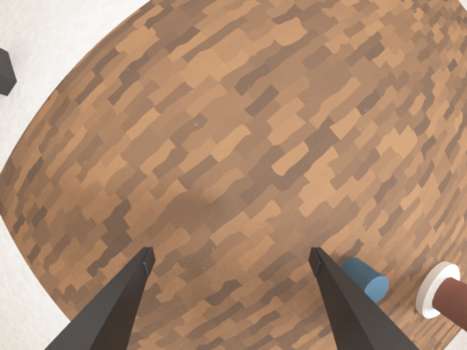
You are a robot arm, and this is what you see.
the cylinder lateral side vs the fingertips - Right.
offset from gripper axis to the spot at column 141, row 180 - Left 0.091 m, up 0.009 m.
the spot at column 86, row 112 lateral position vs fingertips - Left 0.165 m.
